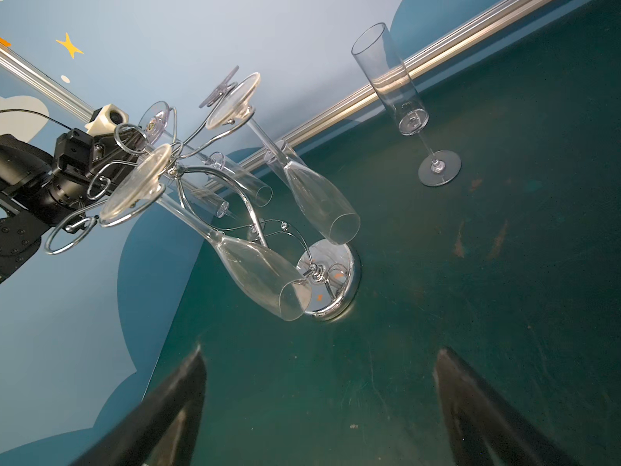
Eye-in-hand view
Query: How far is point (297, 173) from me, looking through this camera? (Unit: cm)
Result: The camera is 29.3 cm from point (297, 173).
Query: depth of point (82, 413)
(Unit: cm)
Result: I'd say 67.8 cm.
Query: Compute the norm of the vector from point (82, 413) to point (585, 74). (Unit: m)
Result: Best guess: 1.177 m.
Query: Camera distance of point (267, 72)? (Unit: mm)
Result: Point (267, 72) sits about 597 mm away.
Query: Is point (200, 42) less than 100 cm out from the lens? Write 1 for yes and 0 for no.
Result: 1
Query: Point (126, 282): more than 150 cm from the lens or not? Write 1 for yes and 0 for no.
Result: 0
